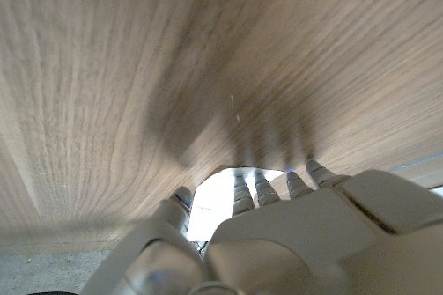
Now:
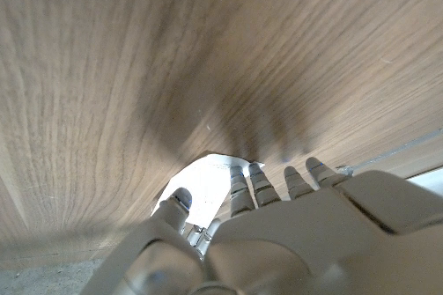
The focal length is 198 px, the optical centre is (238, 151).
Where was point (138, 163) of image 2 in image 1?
[157, 154]
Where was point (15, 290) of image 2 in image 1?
[26, 275]
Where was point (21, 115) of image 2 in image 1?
[36, 92]
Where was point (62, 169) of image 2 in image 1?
[77, 156]
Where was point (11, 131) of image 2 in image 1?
[25, 110]
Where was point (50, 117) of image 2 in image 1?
[67, 95]
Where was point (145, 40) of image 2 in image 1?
[184, 1]
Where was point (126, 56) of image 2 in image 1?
[158, 22]
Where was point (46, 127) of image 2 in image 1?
[62, 107]
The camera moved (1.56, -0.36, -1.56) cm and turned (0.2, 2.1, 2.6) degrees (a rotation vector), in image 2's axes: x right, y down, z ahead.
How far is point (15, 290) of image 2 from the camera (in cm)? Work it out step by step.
Same point in image 1: (26, 275)
Lens distortion: small, but non-square pixels can throw off triangulation
Depth ≈ 58.7 cm
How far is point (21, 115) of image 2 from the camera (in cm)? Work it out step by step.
Same point in image 1: (36, 92)
Lens distortion: small
Corrected for the turn = (36, 92) rotated by (-0.2, -2.1, -2.6) degrees = (18, 100)
Disparity in y = 100 − 115 = -15 px
Pixels from centre = 100 − 151 = -51 px
Depth = (focal length × move down − pixels from centre × move ahead) ÷ disparity = (198 × (-0.36) − (-51) × (-1.56)) ÷ (-15) = (-71.28 − 79.56) ÷ (-15) = -150.84 ÷ (-15) = 10.1 cm
